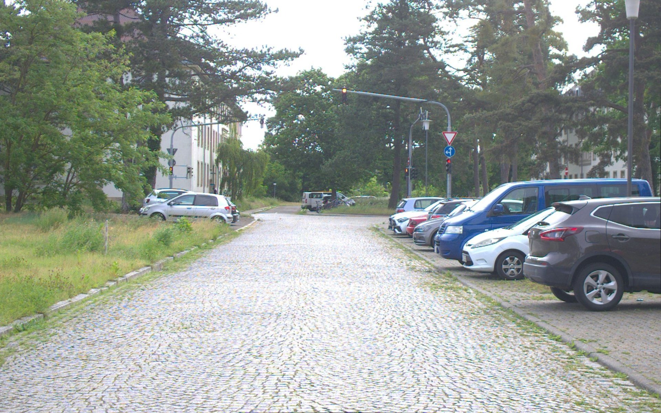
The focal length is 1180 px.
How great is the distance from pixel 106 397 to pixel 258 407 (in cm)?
127

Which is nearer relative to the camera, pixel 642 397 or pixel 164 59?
pixel 642 397

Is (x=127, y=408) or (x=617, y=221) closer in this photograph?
(x=127, y=408)

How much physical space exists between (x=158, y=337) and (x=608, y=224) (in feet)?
23.1

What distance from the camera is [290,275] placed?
71.7ft

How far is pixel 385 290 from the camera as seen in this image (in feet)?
61.5

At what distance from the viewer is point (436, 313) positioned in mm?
15435

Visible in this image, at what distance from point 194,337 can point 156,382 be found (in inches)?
113

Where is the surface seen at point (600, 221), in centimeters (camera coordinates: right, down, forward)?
(379, 26, 1640)

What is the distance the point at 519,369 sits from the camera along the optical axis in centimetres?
1070

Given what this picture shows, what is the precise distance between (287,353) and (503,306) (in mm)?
6971

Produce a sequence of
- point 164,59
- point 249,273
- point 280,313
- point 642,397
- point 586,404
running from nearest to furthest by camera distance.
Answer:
point 586,404 → point 642,397 → point 280,313 → point 249,273 → point 164,59

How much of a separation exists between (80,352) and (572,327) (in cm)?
626

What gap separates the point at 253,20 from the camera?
70717 mm

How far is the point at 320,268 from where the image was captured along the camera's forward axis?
78.4 feet

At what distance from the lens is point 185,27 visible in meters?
72.2

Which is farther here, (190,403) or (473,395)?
(473,395)

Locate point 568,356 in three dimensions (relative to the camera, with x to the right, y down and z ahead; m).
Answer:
(2.46, 1.57, 12.06)

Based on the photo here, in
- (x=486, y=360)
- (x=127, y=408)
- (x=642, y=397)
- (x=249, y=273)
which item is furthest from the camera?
(x=249, y=273)

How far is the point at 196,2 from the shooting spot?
65.8 m

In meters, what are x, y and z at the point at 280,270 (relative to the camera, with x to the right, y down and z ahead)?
(-0.94, 1.33, 23.22)

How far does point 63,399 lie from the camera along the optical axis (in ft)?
28.7

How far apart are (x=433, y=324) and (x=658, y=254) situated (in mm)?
4000
